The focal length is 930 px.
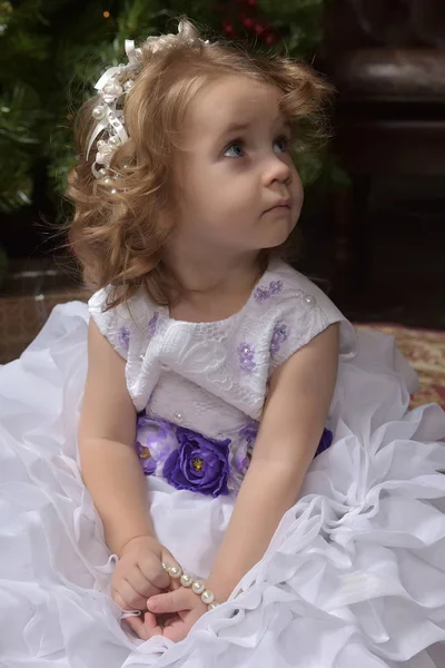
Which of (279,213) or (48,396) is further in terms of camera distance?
(48,396)

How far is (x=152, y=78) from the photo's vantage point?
1001 mm

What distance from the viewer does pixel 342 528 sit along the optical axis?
94 centimetres

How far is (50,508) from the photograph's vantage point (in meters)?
1.01

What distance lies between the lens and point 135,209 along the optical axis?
1005 millimetres

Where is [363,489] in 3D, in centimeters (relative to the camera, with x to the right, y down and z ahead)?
(15, 16, 98)

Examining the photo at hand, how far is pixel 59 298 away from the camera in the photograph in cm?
199

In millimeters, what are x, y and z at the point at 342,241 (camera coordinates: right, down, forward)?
(343, -267, 2658)

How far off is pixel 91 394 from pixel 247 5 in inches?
50.1

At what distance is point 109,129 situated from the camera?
1.04m

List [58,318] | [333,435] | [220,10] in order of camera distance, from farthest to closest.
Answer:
[220,10], [58,318], [333,435]

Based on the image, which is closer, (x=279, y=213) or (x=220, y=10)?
(x=279, y=213)

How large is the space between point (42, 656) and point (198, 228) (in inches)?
18.5

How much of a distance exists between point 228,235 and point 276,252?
14cm

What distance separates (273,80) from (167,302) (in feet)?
0.91

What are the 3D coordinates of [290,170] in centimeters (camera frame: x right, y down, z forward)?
(7, -18, 101)

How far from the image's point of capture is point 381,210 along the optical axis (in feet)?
10.0

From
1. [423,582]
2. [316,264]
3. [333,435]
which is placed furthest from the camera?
[316,264]

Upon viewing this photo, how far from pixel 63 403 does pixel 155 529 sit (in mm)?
243

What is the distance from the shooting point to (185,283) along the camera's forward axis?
1071mm

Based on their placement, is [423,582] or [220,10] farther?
[220,10]

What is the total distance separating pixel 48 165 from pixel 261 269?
133 cm

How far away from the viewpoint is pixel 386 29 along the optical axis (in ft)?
9.07
